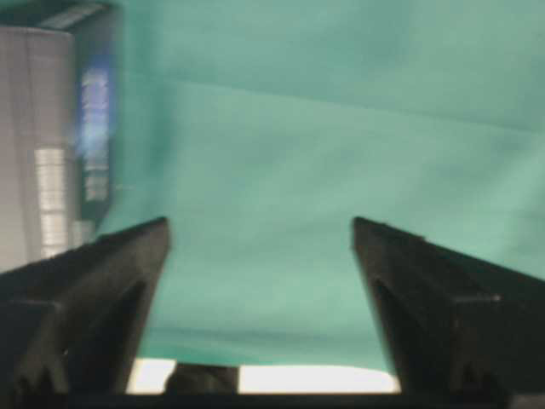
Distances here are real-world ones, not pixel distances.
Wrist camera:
distance from the spot at (258,229) to the spot at (417,255)? No need to be exact.
~297 millimetres
How far back from the lens is the spot at (379,176)? No need to be exact.
~385 millimetres
What's the depth to the spot at (243,176)? No need to be exact.
~390 millimetres
what is distance of the spot at (258,229) to the camera
No need to be exact.
~410 millimetres
Checking: how far is the spot at (171,43) from my camera right now? No need to be exact.
~348 millimetres
What depth would a depth sensor at the camera report for the spot at (43,302)? No need to be exact.
~93 millimetres
Could you estimate how far the spot at (524,16) is from the camera? No need to be exact.
~332 millimetres
